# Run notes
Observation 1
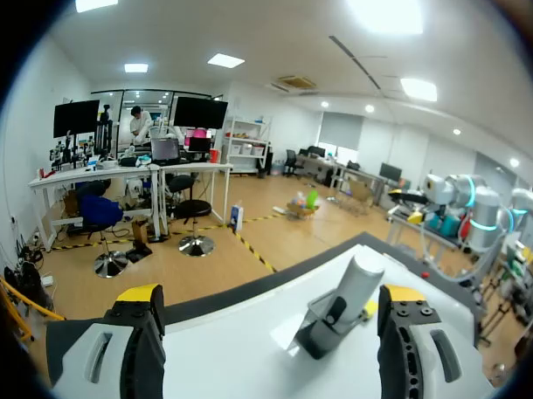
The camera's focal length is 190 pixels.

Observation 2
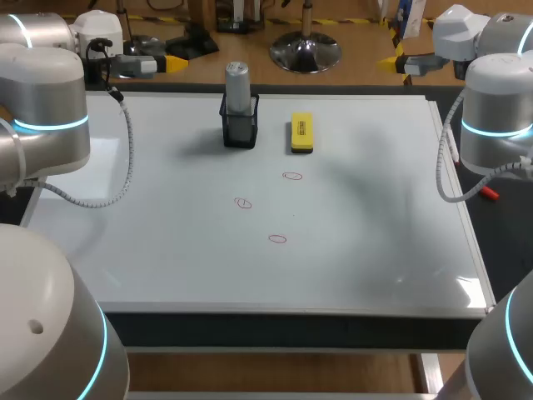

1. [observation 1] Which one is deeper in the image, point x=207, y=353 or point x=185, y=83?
point x=185, y=83
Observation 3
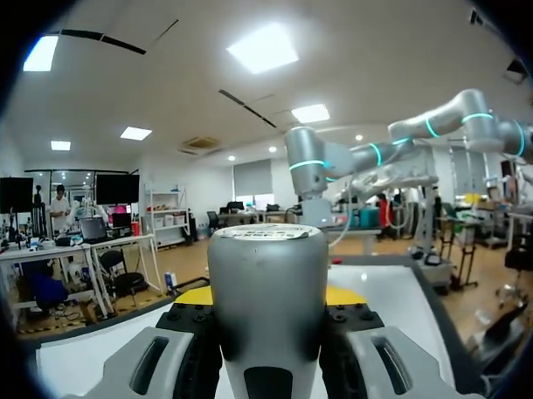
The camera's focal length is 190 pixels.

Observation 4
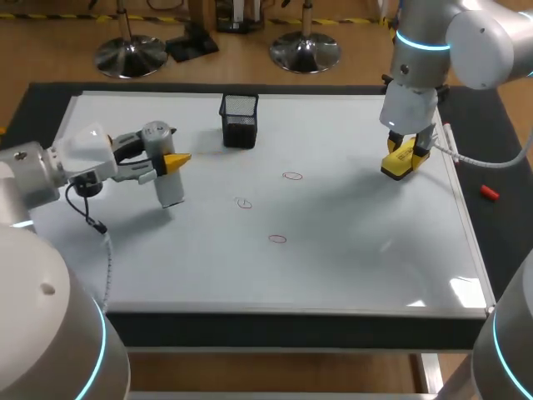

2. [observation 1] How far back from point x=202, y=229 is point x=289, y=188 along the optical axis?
about 7.6 feet
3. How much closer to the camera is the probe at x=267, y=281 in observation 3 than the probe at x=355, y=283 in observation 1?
0.4 feet
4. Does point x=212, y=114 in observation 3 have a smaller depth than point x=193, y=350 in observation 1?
no
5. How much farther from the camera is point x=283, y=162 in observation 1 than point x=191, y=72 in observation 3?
12.9 feet
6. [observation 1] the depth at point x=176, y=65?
about 9.8 feet
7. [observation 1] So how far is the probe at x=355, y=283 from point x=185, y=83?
about 19.6 feet
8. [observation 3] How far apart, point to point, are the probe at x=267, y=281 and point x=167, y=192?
about 17.1 feet
